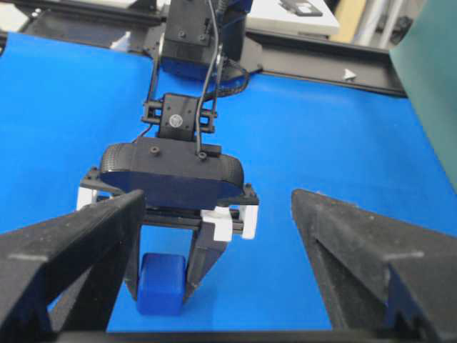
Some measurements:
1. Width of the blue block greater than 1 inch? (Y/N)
Y
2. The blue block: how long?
2.1 inches
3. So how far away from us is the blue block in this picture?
15.0 inches
